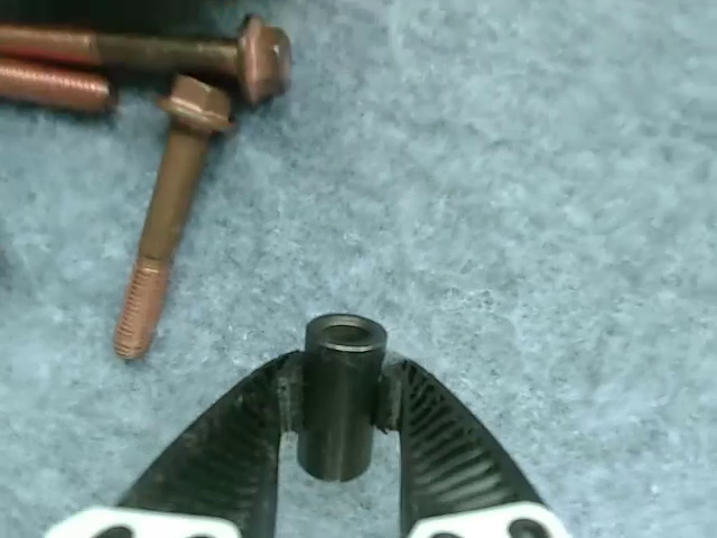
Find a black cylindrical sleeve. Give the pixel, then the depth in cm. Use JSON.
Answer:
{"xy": [340, 420], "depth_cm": 11.4}

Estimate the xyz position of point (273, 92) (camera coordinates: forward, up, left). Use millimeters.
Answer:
(128, 45, 25)

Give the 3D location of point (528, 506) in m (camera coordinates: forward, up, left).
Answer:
(0.077, -0.036, -0.024)

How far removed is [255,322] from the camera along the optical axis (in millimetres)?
143

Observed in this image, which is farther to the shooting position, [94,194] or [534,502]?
[94,194]

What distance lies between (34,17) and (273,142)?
6.7 cm

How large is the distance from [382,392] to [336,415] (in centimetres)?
1.2

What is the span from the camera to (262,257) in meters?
0.14

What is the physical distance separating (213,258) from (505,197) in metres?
0.08

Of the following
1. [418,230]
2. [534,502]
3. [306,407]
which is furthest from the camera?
[418,230]

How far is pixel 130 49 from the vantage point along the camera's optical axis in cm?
12.4

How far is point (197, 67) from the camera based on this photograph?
0.405 feet

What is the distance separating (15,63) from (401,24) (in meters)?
0.10

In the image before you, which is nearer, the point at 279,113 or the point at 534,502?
the point at 534,502

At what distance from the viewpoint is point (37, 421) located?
0.14 meters

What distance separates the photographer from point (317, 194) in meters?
0.14

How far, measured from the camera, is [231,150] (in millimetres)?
135

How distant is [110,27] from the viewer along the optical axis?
12.9 cm
